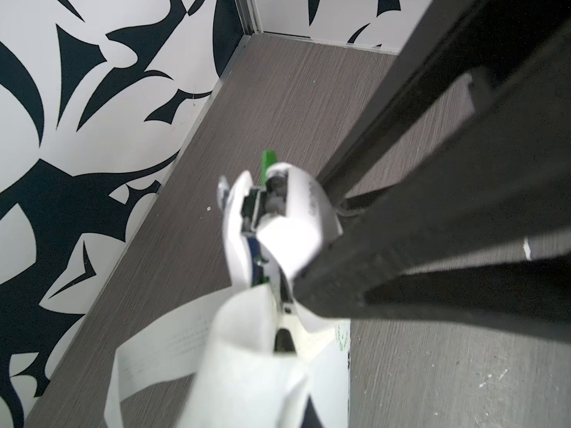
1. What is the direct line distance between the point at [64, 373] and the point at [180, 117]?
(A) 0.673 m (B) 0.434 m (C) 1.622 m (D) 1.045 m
B
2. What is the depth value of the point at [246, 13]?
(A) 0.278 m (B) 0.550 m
B
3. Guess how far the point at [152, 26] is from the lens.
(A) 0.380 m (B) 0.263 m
A
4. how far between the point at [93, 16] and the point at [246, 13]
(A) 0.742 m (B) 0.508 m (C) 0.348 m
C
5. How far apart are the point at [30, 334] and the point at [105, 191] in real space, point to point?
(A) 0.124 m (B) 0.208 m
B
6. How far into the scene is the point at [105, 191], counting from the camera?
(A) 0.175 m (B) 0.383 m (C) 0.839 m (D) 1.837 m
B
